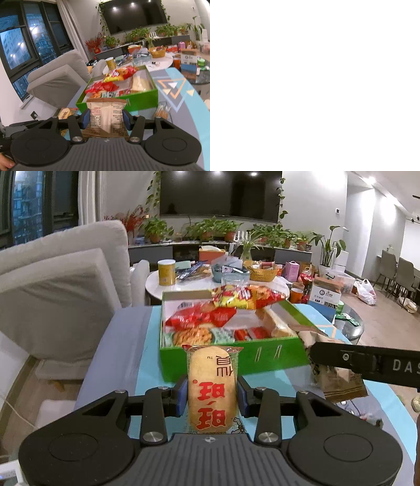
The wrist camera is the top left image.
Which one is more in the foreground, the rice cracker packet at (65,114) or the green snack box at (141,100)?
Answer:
the rice cracker packet
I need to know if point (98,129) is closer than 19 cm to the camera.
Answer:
yes
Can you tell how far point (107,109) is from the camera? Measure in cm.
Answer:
13.7 cm
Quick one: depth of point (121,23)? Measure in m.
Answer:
2.023 m
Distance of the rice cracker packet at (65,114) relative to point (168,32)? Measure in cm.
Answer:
265.6 cm
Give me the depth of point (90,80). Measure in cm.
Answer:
48.1 cm
